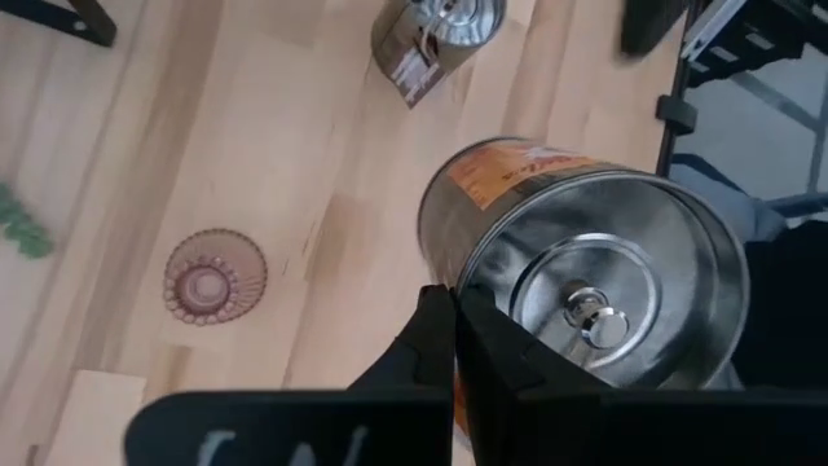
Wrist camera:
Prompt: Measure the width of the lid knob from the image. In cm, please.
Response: 1.1 cm

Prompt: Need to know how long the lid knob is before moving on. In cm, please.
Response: 2.0 cm

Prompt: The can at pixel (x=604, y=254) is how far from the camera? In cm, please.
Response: 11.0 cm

